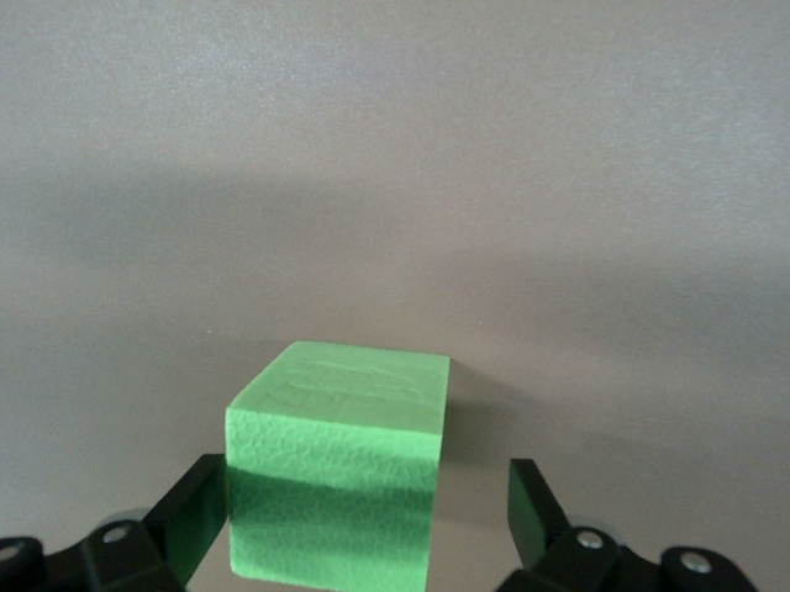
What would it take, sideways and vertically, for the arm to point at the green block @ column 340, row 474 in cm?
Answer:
The offset is 0.6 cm left and 1.8 cm up.
